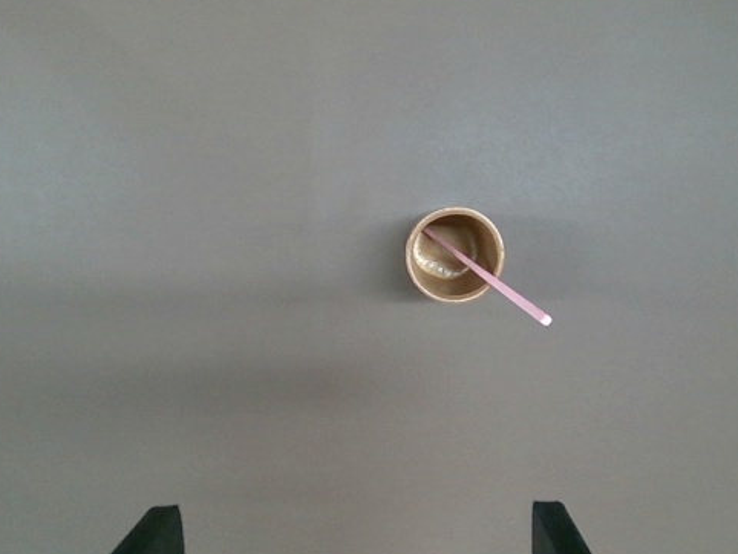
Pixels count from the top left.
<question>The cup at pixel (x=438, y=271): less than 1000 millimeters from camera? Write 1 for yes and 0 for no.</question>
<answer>1</answer>
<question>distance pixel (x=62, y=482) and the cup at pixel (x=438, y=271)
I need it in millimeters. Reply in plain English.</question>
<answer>The direct distance between pixel (x=62, y=482) and the cup at pixel (x=438, y=271) works out to 490 millimeters.</answer>
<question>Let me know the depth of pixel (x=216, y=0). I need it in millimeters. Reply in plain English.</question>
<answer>The distance between the lens and pixel (x=216, y=0) is 604 millimeters.</answer>
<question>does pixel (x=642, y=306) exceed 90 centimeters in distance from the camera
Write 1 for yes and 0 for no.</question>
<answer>0</answer>
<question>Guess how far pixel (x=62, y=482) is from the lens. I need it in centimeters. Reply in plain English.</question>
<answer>The camera is separated from pixel (x=62, y=482) by 67.8 centimeters.</answer>
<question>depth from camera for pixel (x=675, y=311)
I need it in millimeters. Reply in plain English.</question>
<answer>Pixel (x=675, y=311) appears at a camera distance of 605 millimeters.</answer>
